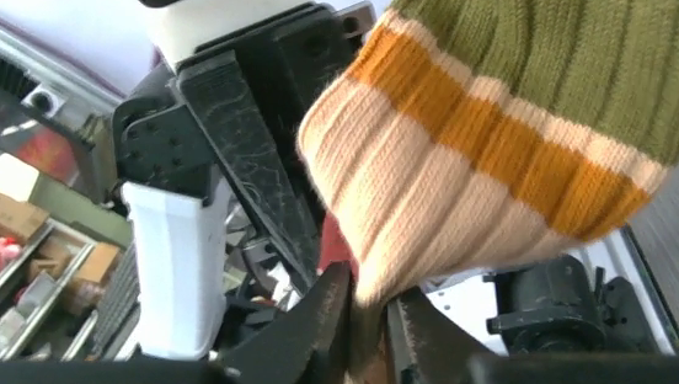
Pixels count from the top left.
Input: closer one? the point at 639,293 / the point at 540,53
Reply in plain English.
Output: For the point at 639,293 versus the point at 540,53, closer to the camera is the point at 540,53.
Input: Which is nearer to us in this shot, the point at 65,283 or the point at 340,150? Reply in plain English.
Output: Between the point at 65,283 and the point at 340,150, the lens is nearest to the point at 340,150.
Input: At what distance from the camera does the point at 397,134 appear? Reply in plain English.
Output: The distance from the camera to the point at 397,134 is 11.9 centimeters.
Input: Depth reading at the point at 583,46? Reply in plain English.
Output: Judging by eye, the point at 583,46 is 10.7 centimeters from the camera.
